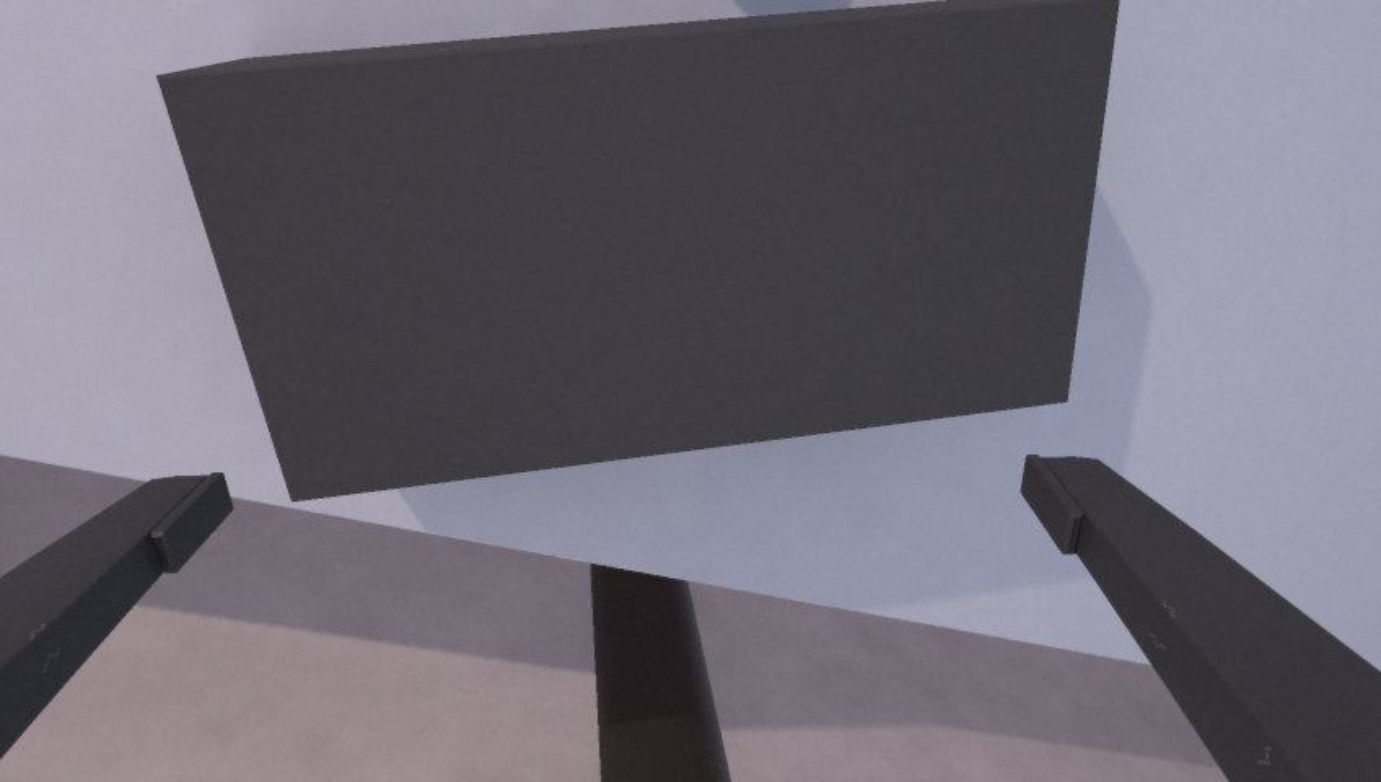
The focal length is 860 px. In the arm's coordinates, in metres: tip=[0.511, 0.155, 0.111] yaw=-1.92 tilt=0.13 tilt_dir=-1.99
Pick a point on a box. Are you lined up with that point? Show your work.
Box: at (650, 233)
Spot straight below the gripper: (593, 241)
Gap right in the picture ≈ 0.015 m
Gap up in the picture ≈ 0.001 m
Picture right, in the arm's axes = (cos(yaw), sin(yaw)) = (cos(-1.92), sin(-1.92)) = (-0.342, -0.940)
Picture up, in the arm's axes = (-sin(yaw), cos(yaw)) = (0.940, -0.342)
Move = gap right × picture right + gap up × picture up = 0.015 × (-0.342, -0.940) + 0.001 × (0.940, -0.342) = (-0.004, -0.014) m
New position = tip + move = (0.511, 0.155) + (-0.004, -0.014) = (0.507, 0.141) m
Distance to move = √((-0.004)² + (-0.014)²) = 0.015 m
Lined up (within 0.02 m)? 0.015 < 0.02, so yes
